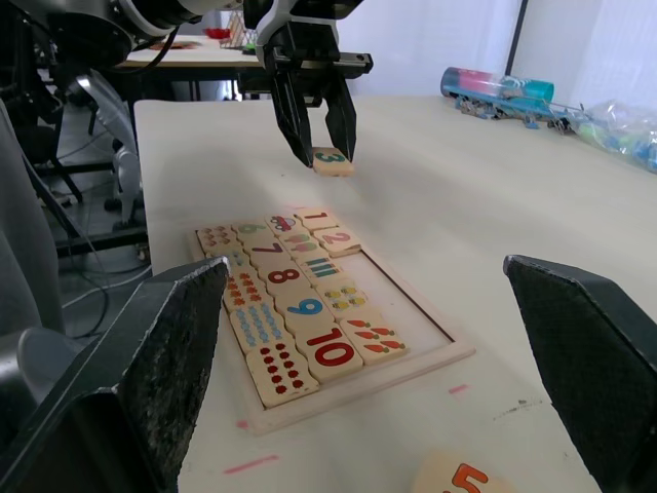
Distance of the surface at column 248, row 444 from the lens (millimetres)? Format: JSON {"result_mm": 173}
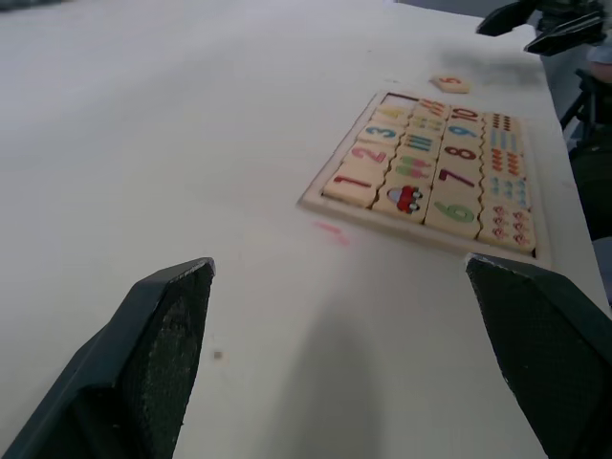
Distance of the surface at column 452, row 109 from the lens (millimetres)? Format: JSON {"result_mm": 321}
